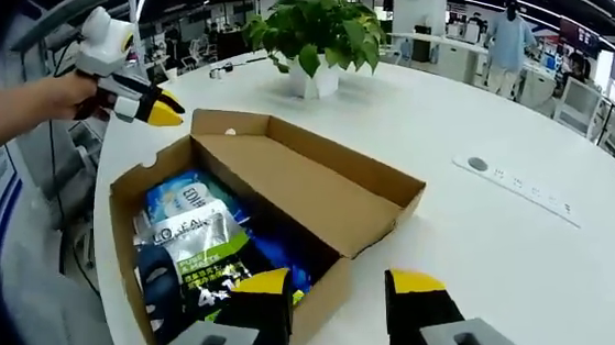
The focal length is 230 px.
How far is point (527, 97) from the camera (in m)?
1.94
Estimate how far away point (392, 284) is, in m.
0.09
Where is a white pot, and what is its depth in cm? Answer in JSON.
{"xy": [321, 82], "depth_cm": 59.0}
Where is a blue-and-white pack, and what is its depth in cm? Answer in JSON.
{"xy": [184, 198], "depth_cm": 25.5}
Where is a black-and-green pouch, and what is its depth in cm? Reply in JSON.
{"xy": [205, 257], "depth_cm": 16.8}
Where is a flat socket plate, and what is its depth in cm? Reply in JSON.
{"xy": [517, 187], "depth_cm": 31.5}
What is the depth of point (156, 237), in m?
0.17
